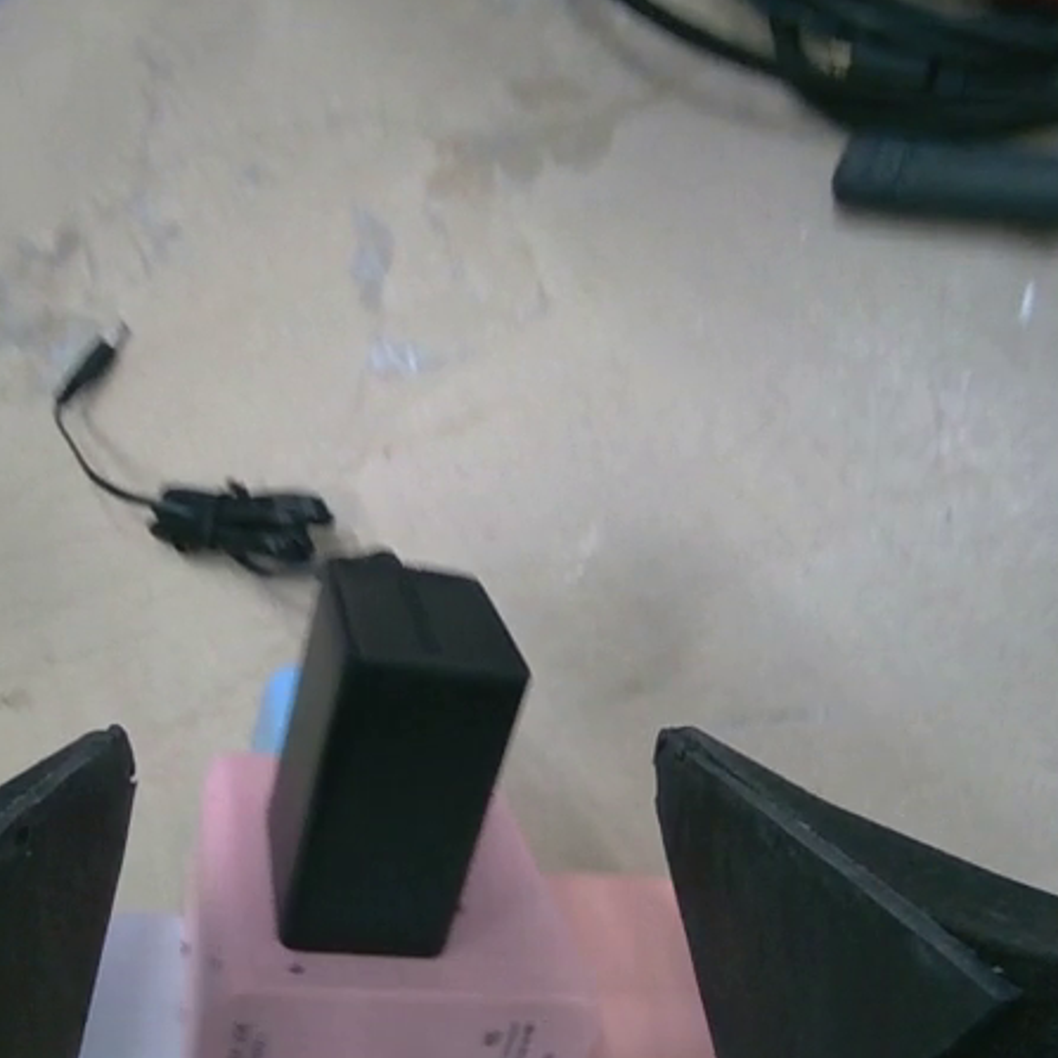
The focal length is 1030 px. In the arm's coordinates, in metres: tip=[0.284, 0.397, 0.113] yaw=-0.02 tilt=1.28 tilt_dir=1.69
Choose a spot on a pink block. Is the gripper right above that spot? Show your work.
Pink block: pixel (334, 1035)
Where the gripper would land: (394, 745)
Gap right in the picture ≈ -0.013 m
Gap up in the picture ≈ -0.038 m
Picture right, in the arm's axes = (cos(yaw), sin(yaw)) = (cos(-0.02), sin(-0.02)) = (1.000, -0.020)
Picture up, in the arm's axes = (-sin(yaw), cos(yaw)) = (0.020, 1.000)
Move = gap right × picture right + gap up × picture up = -0.013 × (1.000, -0.020) + (-0.038) × (0.020, 1.000) = (-0.014, -0.038) m
Target = tip + move = (0.284, 0.397) + (-0.014, -0.038) = (0.270, 0.359) m
Distance to move = √((-0.014)² + (-0.038)²) = 0.040 m
Lined up (within 0.02 m)? 0.040 ≥ 0.02, so no
